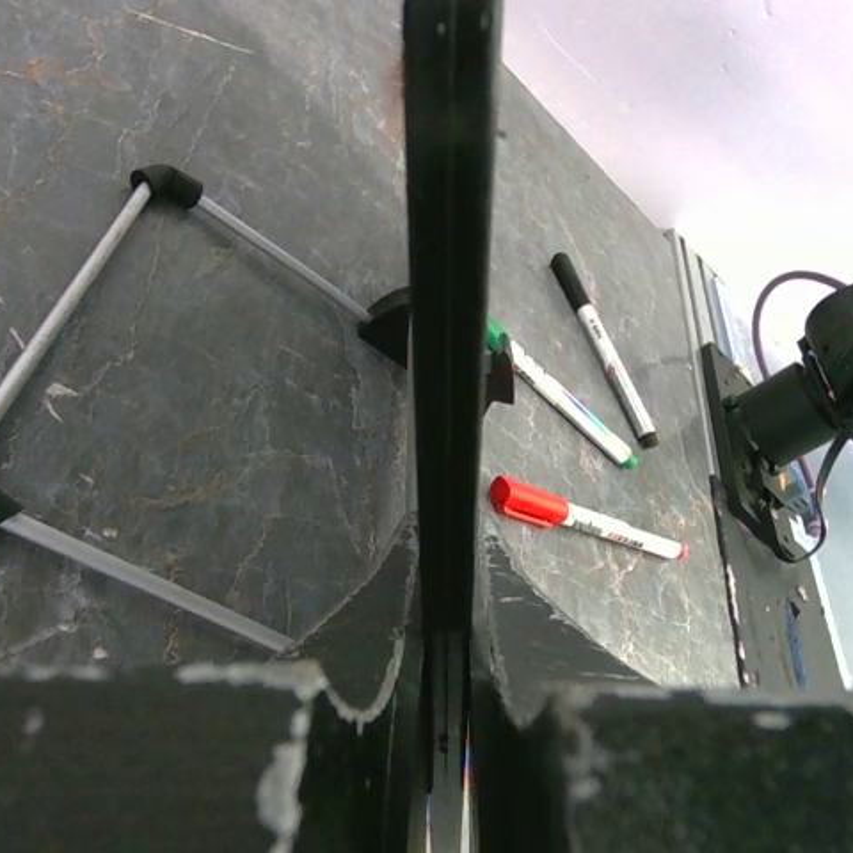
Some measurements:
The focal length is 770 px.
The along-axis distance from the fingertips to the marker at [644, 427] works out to 0.209 m.
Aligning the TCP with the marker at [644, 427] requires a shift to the right.
